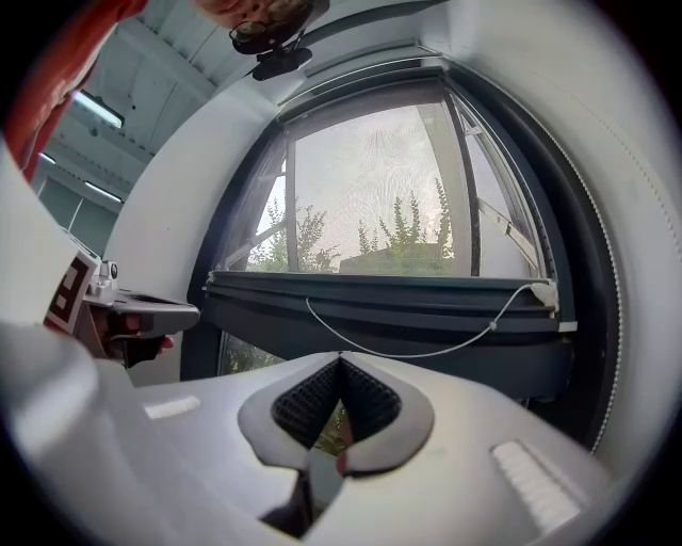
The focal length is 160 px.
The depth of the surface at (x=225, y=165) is 41 cm.
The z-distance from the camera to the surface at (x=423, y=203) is 45 cm.
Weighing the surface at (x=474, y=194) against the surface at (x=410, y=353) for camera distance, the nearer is the surface at (x=410, y=353).
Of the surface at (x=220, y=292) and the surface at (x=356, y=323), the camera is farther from the surface at (x=220, y=292).
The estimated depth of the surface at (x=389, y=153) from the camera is 47 cm.
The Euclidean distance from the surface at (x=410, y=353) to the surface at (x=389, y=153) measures 60 cm.
